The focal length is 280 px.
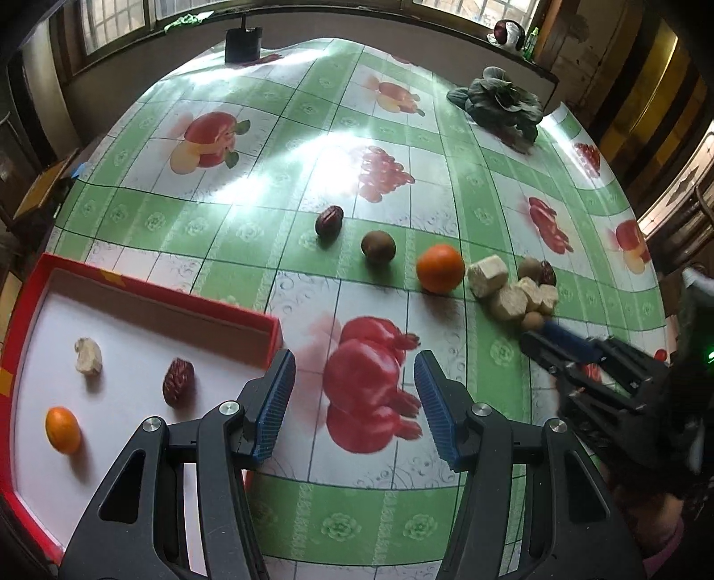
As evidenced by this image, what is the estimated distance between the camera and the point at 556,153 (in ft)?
1.247

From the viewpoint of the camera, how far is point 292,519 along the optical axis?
0.118 meters

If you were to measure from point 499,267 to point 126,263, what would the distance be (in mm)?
309

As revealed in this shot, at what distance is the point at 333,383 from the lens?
163 mm

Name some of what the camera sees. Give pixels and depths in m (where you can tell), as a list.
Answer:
- pale chunk (88, 356)
- loose date (329, 219): 0.204 m
- kiwi-like fruit (378, 244): 0.191 m
- red date (178, 382): 0.128 m
- red tray (148, 307): 0.159 m

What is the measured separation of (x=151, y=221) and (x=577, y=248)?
478 mm

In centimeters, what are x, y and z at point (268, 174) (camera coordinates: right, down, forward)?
(-8.2, -11.4, 24.0)

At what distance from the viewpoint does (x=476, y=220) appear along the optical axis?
0.247 meters

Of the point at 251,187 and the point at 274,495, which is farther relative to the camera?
the point at 251,187

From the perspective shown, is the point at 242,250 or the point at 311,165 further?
the point at 311,165

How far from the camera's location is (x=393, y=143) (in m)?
0.289

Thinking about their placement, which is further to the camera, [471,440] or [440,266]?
[440,266]

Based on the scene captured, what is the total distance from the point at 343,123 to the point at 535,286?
0.279 metres

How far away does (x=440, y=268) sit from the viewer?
0.589 feet

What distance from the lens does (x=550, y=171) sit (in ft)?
1.137

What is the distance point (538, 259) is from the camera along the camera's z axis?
9.40 inches

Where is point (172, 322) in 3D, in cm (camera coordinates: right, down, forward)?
(-12.4, 2.1, 15.9)

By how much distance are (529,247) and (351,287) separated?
0.197 meters
